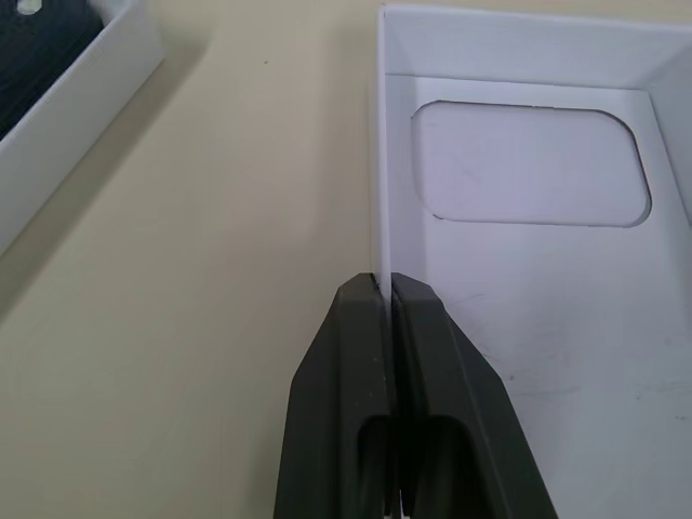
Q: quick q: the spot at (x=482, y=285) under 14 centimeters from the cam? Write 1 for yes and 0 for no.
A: 1
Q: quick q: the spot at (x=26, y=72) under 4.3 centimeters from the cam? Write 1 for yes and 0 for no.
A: 0
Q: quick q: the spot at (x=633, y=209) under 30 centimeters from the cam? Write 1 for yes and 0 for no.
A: 1
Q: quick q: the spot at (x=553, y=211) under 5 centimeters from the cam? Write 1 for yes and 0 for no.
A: 0
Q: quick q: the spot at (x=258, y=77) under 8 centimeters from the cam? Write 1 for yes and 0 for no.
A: 0
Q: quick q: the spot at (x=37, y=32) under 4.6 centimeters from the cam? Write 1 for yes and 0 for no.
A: 0
